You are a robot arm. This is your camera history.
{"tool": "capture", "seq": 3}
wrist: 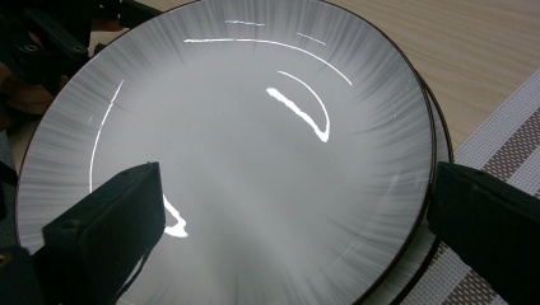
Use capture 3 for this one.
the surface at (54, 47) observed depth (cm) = 16.8
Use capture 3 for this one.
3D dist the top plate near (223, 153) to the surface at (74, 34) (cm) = 16.3
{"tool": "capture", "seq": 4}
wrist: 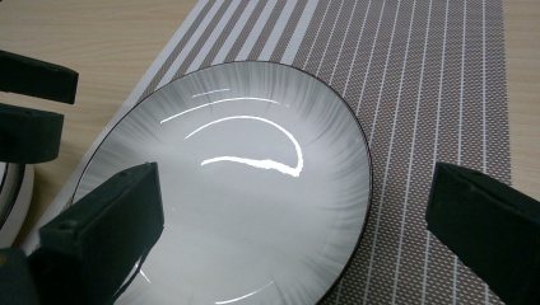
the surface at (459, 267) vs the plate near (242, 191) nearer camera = surface at (459, 267)
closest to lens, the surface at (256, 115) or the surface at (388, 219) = surface at (388, 219)
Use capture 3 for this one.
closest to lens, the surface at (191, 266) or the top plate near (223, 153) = surface at (191, 266)
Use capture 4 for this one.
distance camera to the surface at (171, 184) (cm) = 20.1
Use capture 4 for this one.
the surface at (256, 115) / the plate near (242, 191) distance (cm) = 5.9
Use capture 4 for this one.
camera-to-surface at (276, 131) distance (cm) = 19.6
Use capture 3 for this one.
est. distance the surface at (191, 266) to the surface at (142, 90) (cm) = 12.3
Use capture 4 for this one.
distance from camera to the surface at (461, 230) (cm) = 7.5
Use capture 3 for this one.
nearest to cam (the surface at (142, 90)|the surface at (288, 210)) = surface at (288, 210)
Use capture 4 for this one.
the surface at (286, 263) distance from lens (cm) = 15.1
